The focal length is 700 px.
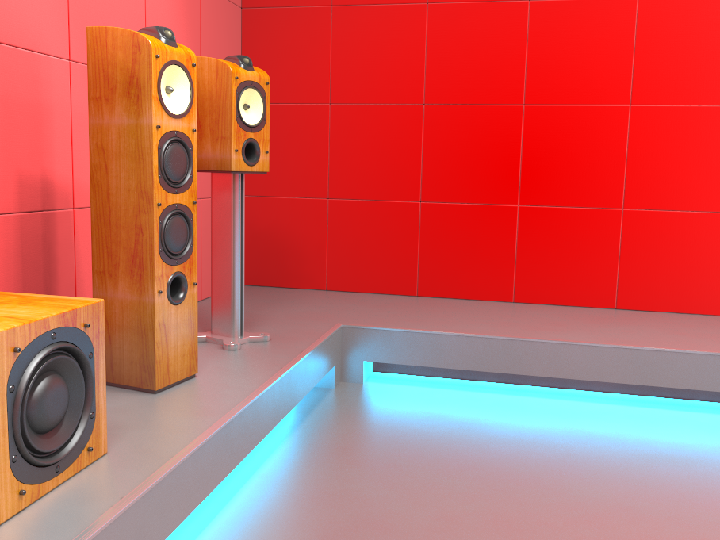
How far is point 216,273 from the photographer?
8.68 ft

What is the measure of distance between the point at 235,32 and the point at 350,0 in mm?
629

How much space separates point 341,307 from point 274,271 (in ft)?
2.14

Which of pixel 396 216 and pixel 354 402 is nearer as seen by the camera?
pixel 354 402

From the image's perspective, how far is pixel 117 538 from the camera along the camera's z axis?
1.35 m

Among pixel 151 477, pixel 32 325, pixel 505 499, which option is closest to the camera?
pixel 32 325

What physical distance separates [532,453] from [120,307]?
1380mm

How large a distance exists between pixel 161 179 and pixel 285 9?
6.71 ft

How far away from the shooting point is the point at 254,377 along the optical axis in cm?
222

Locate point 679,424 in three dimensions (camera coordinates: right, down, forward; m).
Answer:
(1.19, 0.57, 2.62)

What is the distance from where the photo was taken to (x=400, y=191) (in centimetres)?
368

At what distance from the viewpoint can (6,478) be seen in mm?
1295

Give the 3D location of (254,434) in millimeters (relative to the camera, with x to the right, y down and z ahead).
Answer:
(-305, 476, 2046)

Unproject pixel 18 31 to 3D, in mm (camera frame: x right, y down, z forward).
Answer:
(-1032, -722, 2114)

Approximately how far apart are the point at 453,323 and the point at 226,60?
146 cm

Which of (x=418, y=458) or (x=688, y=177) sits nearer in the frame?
(x=418, y=458)

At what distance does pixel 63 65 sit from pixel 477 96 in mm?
1991

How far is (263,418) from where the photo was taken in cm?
211

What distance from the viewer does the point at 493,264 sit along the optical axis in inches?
143

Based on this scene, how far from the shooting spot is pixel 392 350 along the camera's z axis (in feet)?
9.74

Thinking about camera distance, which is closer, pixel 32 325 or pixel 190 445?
pixel 32 325

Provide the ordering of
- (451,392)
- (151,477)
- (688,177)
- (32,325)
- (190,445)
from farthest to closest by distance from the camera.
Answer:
1. (688,177)
2. (451,392)
3. (190,445)
4. (151,477)
5. (32,325)

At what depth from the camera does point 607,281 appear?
138 inches
